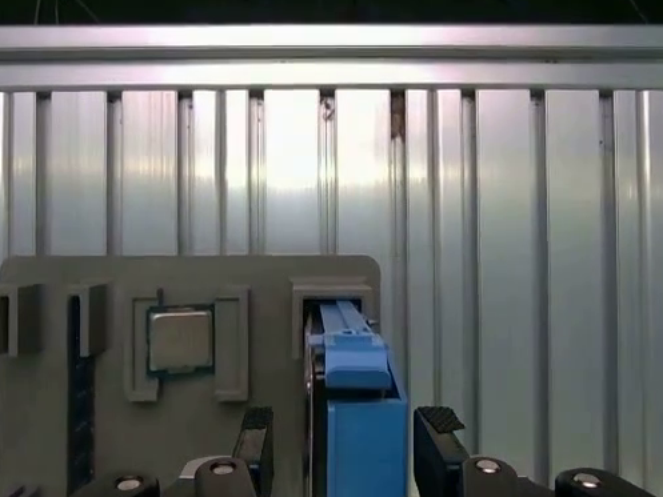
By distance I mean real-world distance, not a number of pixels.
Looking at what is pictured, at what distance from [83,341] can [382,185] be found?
17.7cm

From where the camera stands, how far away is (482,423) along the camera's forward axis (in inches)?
11.99

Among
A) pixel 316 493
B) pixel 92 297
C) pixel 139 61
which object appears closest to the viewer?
pixel 316 493

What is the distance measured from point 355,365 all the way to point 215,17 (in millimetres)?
1129

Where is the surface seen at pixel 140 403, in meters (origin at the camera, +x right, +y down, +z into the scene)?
(-0.103, 0.083, 0.285)

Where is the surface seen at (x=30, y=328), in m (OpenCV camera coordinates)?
(-0.157, 0.042, 0.270)

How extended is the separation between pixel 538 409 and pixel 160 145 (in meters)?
0.26

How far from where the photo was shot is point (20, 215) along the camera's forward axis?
11.34 inches

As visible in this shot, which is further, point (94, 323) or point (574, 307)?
point (574, 307)

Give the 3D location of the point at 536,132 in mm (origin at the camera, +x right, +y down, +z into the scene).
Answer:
(118, -67, 306)

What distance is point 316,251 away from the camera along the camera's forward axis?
296 mm

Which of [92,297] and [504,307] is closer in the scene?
[92,297]

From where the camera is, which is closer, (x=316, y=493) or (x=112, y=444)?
(x=316, y=493)

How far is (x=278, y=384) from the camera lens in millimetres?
287

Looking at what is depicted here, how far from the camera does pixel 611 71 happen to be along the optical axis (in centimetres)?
30.3

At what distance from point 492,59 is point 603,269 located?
5.38 inches

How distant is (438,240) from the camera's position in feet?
0.99

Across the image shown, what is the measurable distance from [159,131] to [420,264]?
0.17 metres

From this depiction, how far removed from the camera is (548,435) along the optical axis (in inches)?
12.12

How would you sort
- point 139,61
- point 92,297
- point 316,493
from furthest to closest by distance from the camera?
point 139,61
point 92,297
point 316,493

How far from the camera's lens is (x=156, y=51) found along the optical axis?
0.947ft

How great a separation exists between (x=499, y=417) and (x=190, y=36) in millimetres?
277

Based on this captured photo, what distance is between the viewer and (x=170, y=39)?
0.945ft
